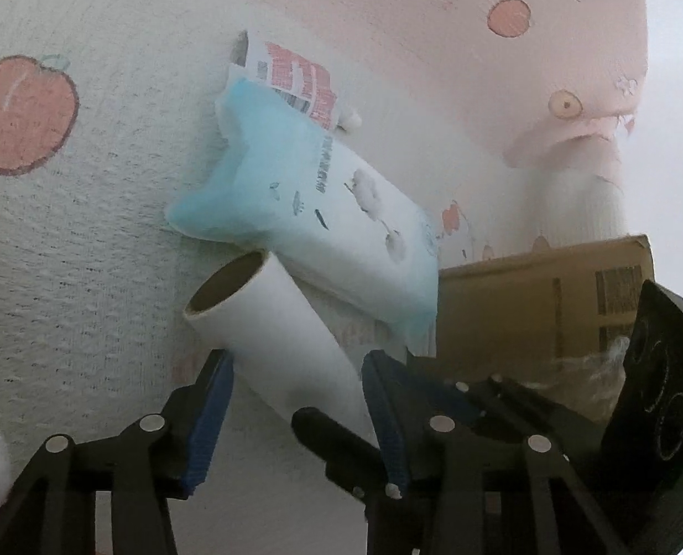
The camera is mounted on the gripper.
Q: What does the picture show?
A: A black robotic gripper is positioned around a white cardboard tube lying on pale textured fabric, next to a blue and white package.
Q: Under 0.052m from the camera, the paper roll seen at (283, 340)?
A: no
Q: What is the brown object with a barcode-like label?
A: A cardboard box
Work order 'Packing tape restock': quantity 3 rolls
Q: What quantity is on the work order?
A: The work order lists a quantity of 3 rolls.
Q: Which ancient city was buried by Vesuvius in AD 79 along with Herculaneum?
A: Pompeii
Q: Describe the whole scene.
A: A black gripper reaches in from the bottom of the view toward a white hollow tube. Behind the tube lies a soft light blue and white package, with a brown cardboard box to the right. Everything rests on pale fabric decorated with reddish fruit-like prints.
